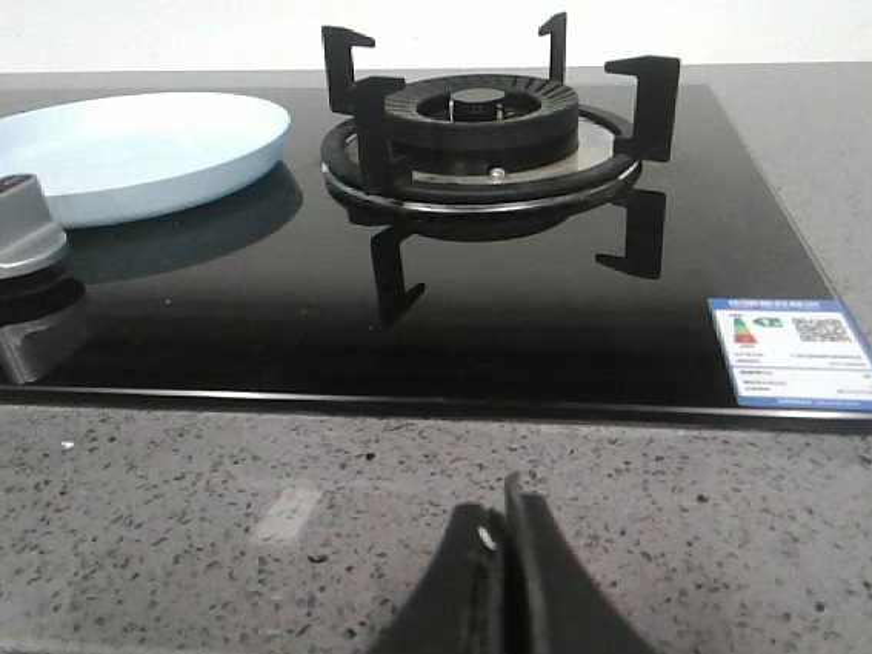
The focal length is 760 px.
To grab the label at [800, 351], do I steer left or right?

right

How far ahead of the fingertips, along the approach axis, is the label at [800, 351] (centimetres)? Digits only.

13

